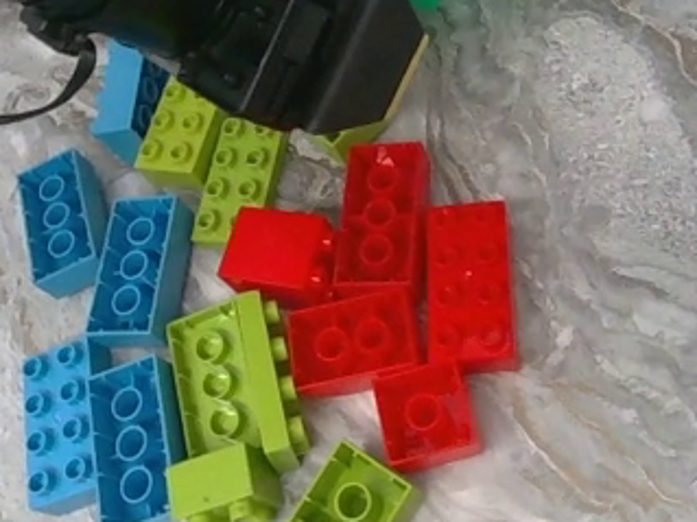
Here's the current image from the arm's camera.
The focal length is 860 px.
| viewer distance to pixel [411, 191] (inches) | 13.7 |
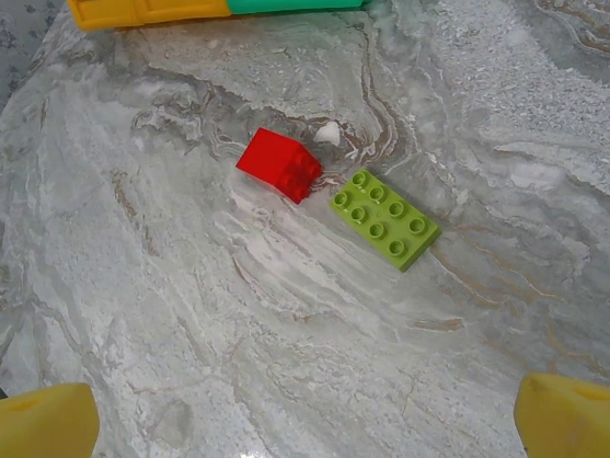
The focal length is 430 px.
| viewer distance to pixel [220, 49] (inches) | 15.4 |
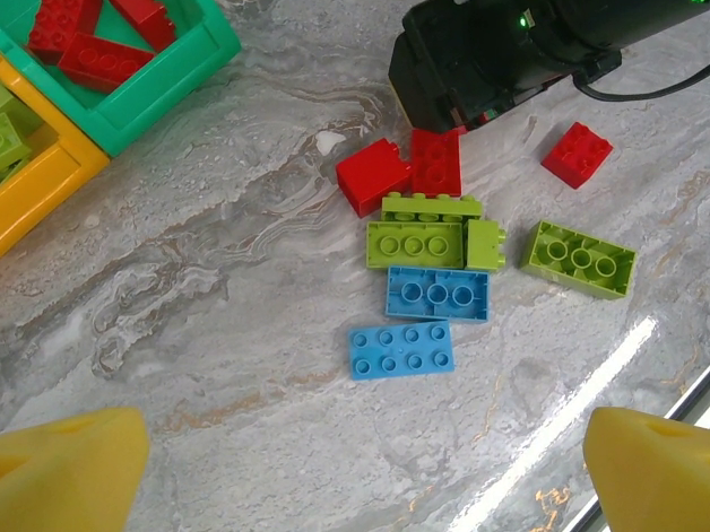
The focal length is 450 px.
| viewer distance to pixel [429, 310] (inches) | 11.3 |
